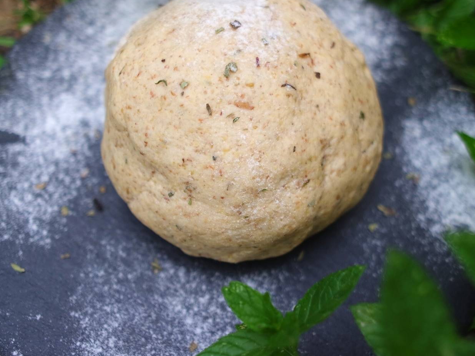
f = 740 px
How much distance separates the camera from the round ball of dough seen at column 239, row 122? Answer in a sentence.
It's roughly 34.6 cm from the lens.
